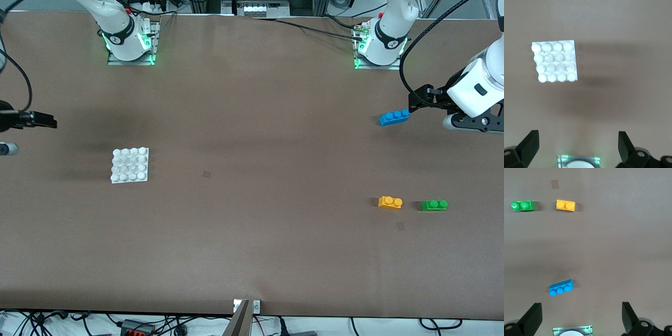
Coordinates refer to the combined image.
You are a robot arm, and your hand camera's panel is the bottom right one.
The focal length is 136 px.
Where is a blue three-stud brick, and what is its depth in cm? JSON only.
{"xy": [560, 287], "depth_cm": 55.5}
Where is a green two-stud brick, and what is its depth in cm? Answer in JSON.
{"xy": [522, 205], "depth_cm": 45.2}
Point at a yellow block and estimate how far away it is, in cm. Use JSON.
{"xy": [565, 205], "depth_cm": 46.5}
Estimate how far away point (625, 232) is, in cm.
54.8
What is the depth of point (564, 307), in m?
0.635
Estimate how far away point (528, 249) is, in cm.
54.9
